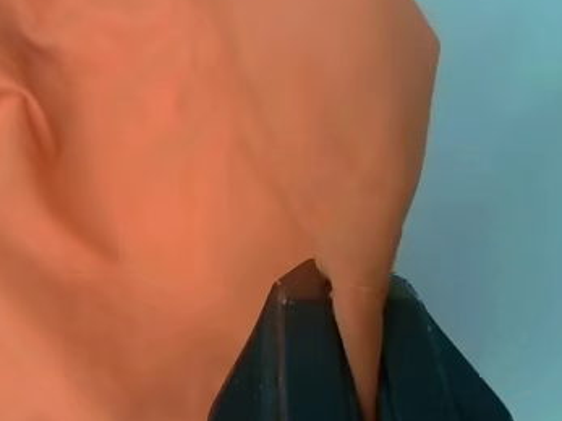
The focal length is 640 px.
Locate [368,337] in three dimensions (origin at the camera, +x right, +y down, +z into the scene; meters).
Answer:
(0.010, 0.014, 0.070)

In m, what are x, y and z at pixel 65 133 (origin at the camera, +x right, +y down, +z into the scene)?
(-0.056, -0.020, 0.166)

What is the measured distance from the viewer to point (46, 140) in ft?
0.535

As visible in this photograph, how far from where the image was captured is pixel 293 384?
0.065m

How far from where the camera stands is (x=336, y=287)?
0.074 meters

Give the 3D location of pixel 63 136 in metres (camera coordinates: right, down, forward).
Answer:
(-0.056, -0.019, 0.166)

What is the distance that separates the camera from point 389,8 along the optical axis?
79mm

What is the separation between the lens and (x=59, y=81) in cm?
17.1

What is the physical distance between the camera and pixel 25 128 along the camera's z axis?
0.163 meters

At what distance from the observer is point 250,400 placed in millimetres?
66

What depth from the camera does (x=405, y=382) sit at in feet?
0.217

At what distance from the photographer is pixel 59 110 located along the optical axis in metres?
0.168
